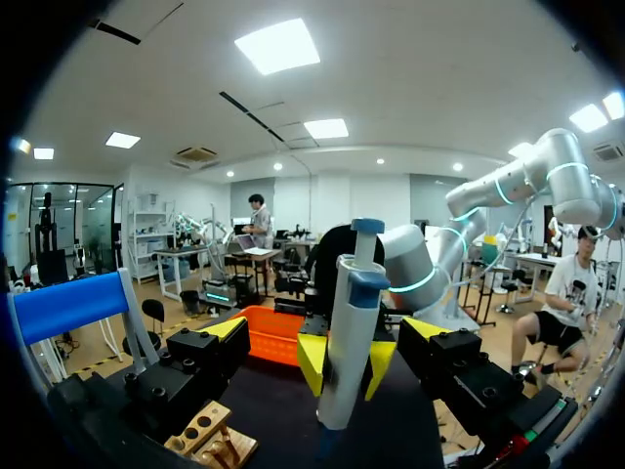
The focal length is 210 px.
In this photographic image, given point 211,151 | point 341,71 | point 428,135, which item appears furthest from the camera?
point 211,151

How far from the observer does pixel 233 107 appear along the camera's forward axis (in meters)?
2.054

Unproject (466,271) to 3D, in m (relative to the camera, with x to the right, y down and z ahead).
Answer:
(2.985, 0.564, 3.524)

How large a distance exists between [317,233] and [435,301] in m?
4.983

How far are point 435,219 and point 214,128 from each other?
5237mm

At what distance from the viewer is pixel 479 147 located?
2.669 metres

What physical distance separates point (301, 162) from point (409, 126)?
8.377ft

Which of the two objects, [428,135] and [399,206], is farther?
[399,206]

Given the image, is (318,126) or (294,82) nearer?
(294,82)

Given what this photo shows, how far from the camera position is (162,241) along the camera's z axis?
12.488ft

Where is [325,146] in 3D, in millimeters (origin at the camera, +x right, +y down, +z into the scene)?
(69, -1866, 3652)

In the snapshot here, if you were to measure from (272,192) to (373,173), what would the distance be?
2.844 metres

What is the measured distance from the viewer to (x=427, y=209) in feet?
15.830

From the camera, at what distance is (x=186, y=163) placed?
148.40 inches

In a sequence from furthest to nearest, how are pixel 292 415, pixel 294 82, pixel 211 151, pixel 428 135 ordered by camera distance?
pixel 211 151
pixel 428 135
pixel 294 82
pixel 292 415

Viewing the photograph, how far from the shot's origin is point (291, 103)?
2122 millimetres

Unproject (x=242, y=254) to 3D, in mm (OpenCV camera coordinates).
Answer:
(-961, 129, 2386)

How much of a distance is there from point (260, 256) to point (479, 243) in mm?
4920

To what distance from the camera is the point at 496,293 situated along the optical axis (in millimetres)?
2725

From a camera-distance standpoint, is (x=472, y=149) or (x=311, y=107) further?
(x=472, y=149)

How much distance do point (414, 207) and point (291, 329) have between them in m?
5.116

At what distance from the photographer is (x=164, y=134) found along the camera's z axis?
2.226m

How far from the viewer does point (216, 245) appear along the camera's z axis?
2.714 metres
